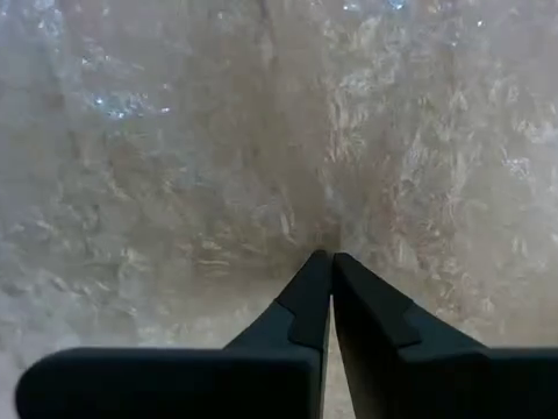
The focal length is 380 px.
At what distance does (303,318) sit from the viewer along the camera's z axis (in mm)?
67

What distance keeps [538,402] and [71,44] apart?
0.317ft

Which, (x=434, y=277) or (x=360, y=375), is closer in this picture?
(x=360, y=375)

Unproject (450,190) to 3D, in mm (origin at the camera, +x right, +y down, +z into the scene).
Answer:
(48, -5, 103)

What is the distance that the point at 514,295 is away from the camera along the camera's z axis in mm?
117

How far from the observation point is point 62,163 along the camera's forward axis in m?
0.086

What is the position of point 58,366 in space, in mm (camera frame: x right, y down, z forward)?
(-20, 15, 36)

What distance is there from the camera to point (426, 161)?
0.325 feet

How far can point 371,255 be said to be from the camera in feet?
0.346

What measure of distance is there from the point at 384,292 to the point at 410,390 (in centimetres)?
2.8

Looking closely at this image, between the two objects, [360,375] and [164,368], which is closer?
[164,368]

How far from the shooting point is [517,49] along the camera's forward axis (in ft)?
0.307

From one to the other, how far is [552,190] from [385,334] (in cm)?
8.5

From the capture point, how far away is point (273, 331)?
0.206 ft

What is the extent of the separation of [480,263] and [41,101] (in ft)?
0.400

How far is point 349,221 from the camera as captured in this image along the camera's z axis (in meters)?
0.101

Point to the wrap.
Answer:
(327, 192)
